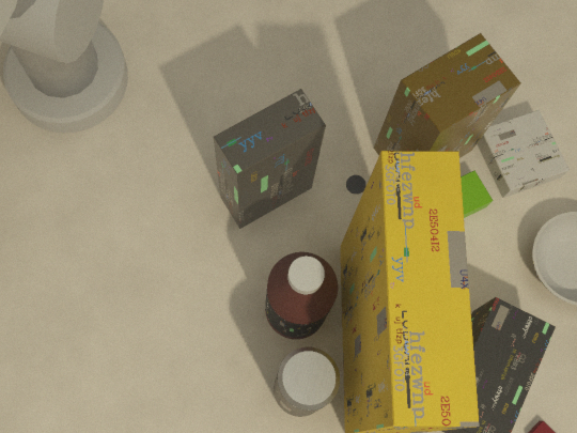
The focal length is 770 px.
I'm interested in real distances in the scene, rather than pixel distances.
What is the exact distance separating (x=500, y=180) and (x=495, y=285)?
0.114 metres

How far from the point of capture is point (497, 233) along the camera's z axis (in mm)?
834

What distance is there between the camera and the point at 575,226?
82.2cm

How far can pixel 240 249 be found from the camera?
0.816 meters

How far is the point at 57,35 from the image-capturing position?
66.3 centimetres

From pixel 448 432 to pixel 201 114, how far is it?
425mm

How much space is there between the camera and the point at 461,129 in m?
0.730

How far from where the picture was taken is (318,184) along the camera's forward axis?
842 mm

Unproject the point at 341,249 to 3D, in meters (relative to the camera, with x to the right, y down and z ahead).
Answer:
(0.055, 0.035, 0.809)

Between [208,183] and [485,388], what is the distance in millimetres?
353

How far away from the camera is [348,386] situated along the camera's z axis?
29.03 inches

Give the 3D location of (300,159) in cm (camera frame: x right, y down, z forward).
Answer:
(1.1, -5.3, 72.6)

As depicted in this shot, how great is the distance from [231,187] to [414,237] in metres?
0.236

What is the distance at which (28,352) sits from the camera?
77.4 centimetres
